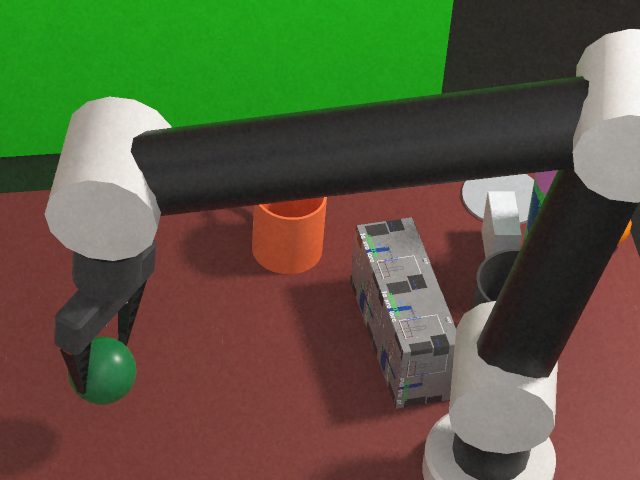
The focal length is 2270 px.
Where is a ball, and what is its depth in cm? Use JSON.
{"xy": [108, 372], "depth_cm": 218.6}
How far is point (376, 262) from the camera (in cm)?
234.0
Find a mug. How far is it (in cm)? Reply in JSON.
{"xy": [289, 234], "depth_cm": 239.7}
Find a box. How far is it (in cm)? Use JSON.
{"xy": [404, 311], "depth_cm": 229.5}
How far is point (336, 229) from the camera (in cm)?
249.2
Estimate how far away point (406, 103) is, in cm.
193.3
